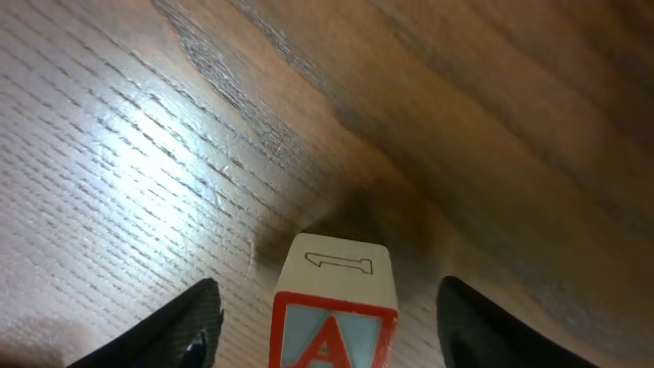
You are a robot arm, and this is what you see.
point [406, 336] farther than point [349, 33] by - 27 millimeters
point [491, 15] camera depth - 82 millimeters
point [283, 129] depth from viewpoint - 94 millimeters
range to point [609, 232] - 96 millimeters
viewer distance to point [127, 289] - 116 millimeters
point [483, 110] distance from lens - 89 millimeters
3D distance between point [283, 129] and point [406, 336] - 81 millimeters
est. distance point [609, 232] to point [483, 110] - 53 millimeters
